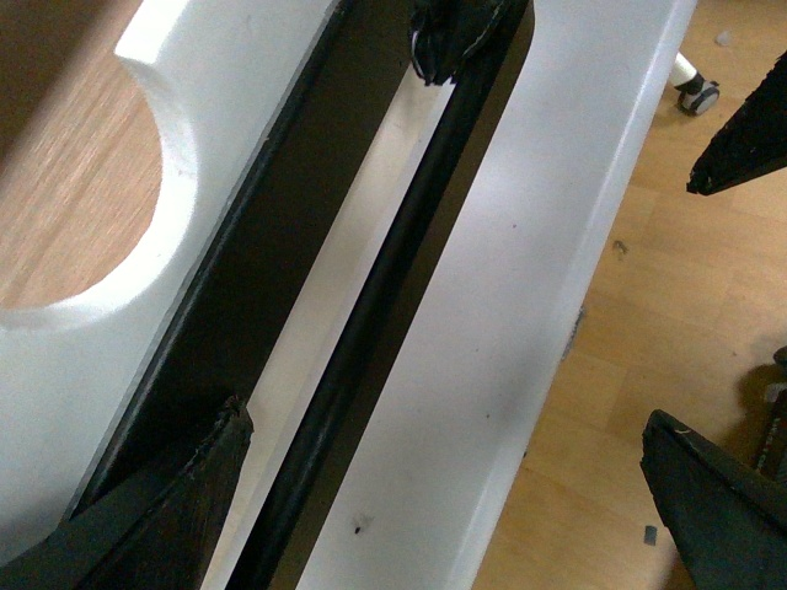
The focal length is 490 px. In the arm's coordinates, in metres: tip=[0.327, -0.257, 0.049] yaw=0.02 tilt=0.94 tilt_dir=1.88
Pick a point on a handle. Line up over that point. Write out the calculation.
Handle: pixel (370, 333)
Where the gripper would land: (520, 454)
Offset right in the picture ~ -0.010 m
Offset up in the picture ~ 0.013 m
Picture right, in the arm's axes = (cos(yaw), sin(yaw)) = (cos(0.02), sin(0.02)) = (1.000, 0.020)
Picture up, in the arm's axes = (-sin(yaw), cos(yaw)) = (-0.020, 1.000)
Move = offset right * picture right + offset up * picture up = -0.010 * (1.000, 0.020) + 0.013 * (-0.020, 1.000) = (-0.010, 0.013) m
Target = tip + move = (0.327, -0.257) + (-0.010, 0.013) = (0.317, -0.244) m
Distance to move = sqrt((-0.010)**2 + 0.013**2) = 0.016 m
Already lined up (within 0.02 m)? 0.016 < 0.02, so yes
